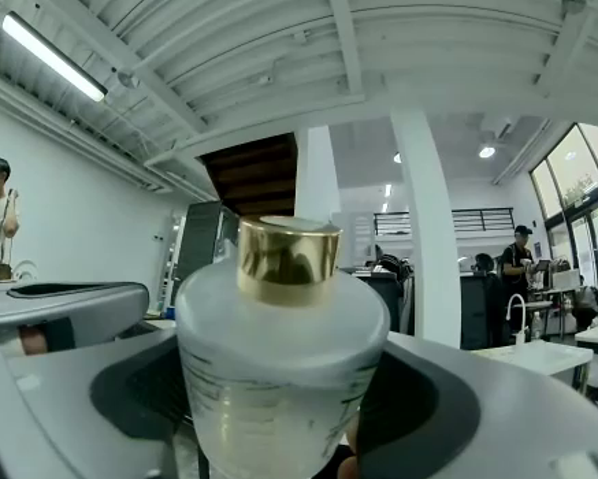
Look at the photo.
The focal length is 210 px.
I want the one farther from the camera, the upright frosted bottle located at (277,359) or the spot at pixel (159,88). That would be the spot at pixel (159,88).
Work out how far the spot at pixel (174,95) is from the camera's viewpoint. The spot at pixel (174,95) sits about 1.53 meters away.
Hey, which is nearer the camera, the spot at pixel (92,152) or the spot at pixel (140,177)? Closer: the spot at pixel (92,152)
